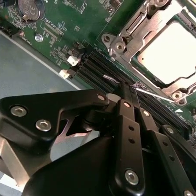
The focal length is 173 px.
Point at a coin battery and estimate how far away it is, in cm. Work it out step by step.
Location: (30, 6)
Endpoints: (19, 10), (45, 10)
Size in the image = 45 - 19 = 26 px
Real size: about 2.2 cm
Depth = focal length * real size / size in the image = 173 * 2.2 / 26 = 14.6 cm
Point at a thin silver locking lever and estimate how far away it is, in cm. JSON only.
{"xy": [149, 93], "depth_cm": 17.0}
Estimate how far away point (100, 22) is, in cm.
14.1
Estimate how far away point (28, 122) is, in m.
0.07
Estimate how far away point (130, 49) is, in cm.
14.1
